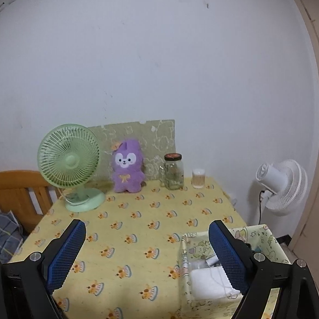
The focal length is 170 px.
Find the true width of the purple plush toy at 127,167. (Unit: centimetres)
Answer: Close to 13 centimetres.
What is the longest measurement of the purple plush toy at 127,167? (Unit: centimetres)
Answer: I'd put the purple plush toy at 127,167 at 22 centimetres.
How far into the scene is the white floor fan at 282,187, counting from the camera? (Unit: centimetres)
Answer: About 59 centimetres from the camera.
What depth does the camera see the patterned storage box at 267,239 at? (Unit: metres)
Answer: Roughly 0.26 metres from the viewpoint.
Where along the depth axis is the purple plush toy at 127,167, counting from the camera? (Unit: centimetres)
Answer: It's 67 centimetres away.
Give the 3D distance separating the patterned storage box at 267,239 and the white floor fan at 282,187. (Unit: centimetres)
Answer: 51 centimetres or so.
